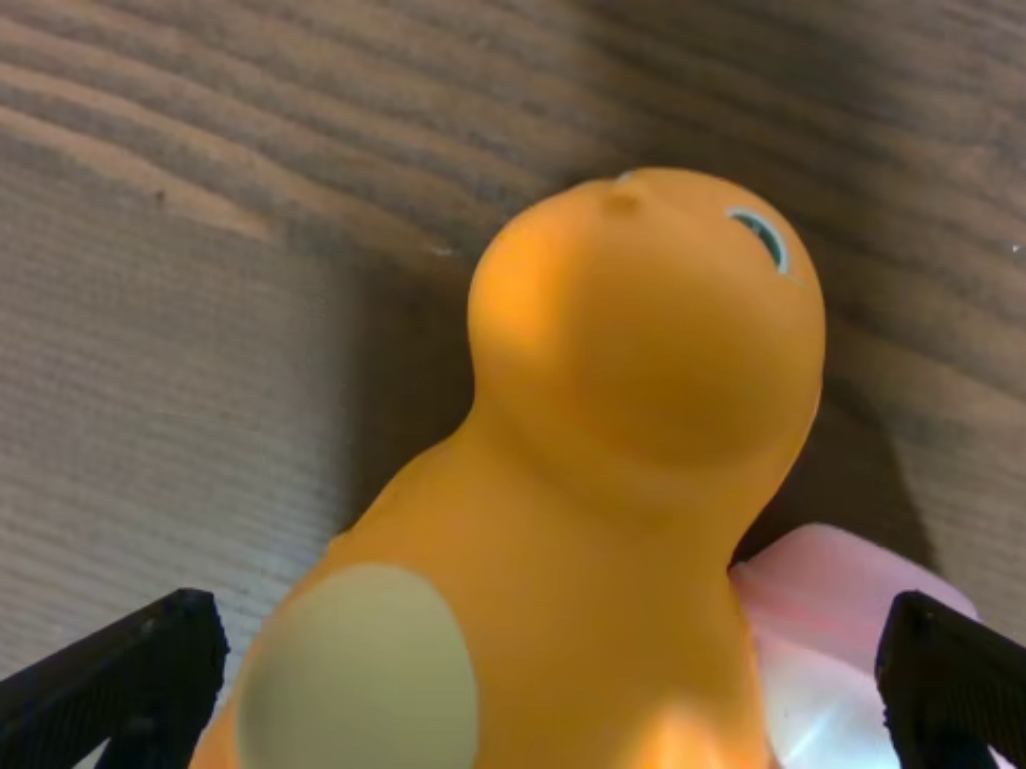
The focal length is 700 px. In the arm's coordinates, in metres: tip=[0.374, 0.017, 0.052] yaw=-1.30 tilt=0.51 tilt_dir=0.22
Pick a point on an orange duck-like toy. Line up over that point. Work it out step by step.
Orange duck-like toy: at (507, 633)
Where the gripper would land: (531, 628)
Error right in the picture ~ -0.003 m
Error up in the picture ~ -0.001 m
Picture right, in the arm's axes = (cos(yaw), sin(yaw)) = (cos(-1.30), sin(-1.30)) = (0.267, -0.964)
Picture up, in the arm's axes = (-sin(yaw), cos(yaw)) = (0.964, 0.267)
Move = error right * picture right + error up * picture up = -0.003 * (0.267, -0.964) + (-0.001) * (0.964, 0.267) = (-0.002, 0.003) m
Goal = tip + move = (0.374, 0.017) + (-0.002, 0.003) = (0.372, 0.020) m
Distance to move = sqrt((-0.002)**2 + 0.003**2) = 0.004 m
Lined up to begin with (within 0.02 m)? 0.004 < 0.02, so yes
